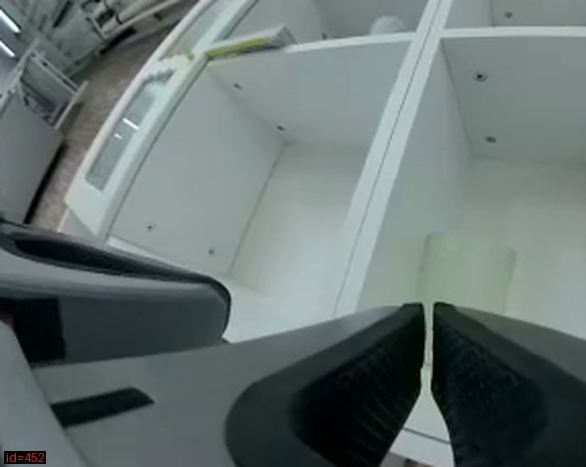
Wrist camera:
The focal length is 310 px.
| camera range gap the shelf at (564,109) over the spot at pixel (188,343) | 95mm |
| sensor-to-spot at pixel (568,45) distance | 155mm |
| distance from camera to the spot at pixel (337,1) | 568mm |
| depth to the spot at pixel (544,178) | 327mm |
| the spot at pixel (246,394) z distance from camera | 66mm |
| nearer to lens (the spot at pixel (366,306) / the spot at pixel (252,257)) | the spot at pixel (366,306) |
